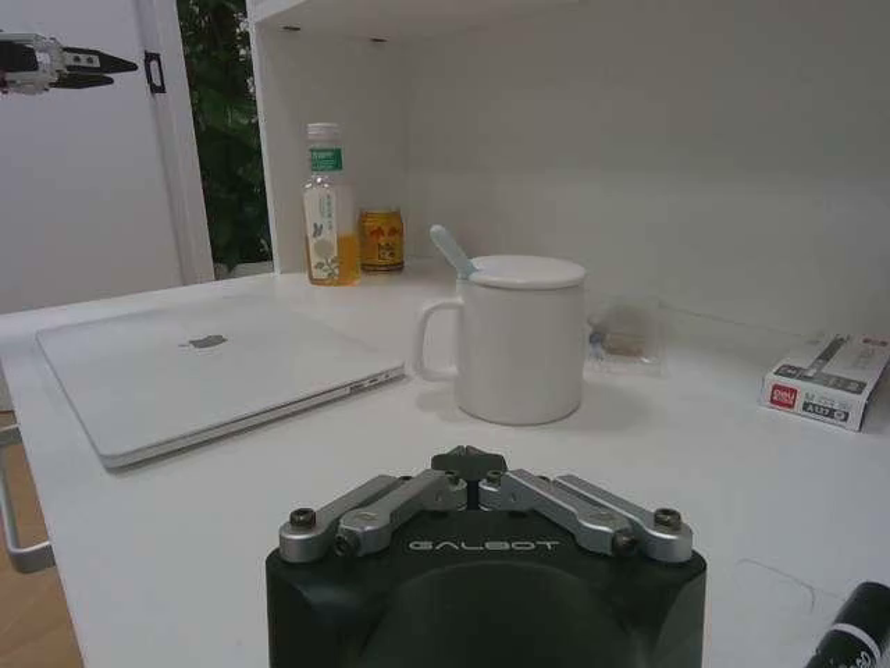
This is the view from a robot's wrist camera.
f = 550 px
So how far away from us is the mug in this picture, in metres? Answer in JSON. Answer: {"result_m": 0.344}
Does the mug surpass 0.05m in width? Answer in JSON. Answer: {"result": true}
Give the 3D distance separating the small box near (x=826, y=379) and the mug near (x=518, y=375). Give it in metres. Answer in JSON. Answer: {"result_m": 0.210}
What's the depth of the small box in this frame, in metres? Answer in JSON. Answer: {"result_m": 0.360}
